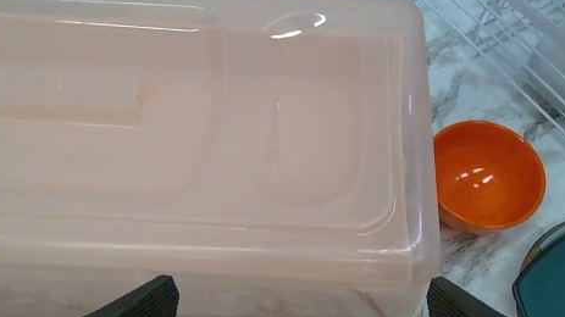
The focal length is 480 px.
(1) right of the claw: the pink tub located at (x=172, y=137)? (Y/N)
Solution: N
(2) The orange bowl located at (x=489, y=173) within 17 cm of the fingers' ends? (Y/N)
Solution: N
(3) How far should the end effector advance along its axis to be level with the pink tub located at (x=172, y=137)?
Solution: Around 0.117 m to go.
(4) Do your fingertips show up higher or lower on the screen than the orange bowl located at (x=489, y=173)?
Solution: In the photo, the fingertips appear lower than the orange bowl located at (x=489, y=173).
